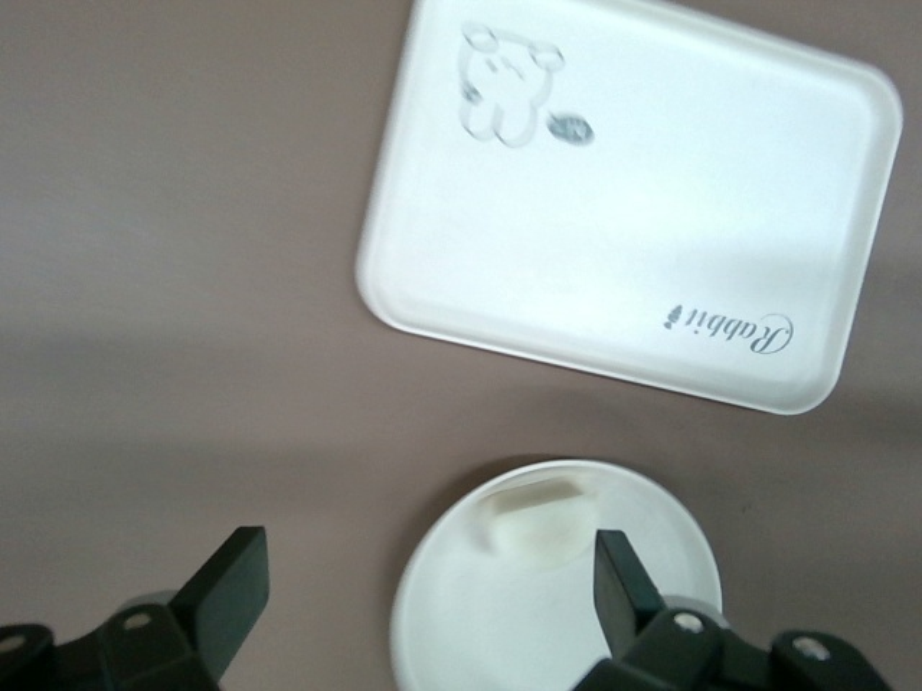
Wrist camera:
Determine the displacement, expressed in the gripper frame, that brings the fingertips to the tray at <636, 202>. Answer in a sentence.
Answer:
Relative to the jaws and in their own frame, the tray at <636, 202> is 113 mm right, 137 mm up and 186 mm forward.
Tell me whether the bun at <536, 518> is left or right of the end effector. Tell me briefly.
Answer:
The bun at <536, 518> lies to the gripper's right.
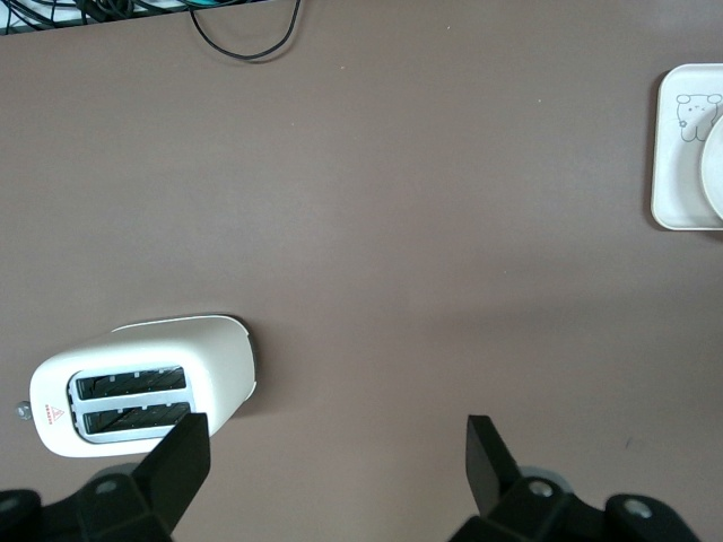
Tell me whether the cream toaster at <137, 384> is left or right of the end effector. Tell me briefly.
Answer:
The cream toaster at <137, 384> lies to the gripper's left.
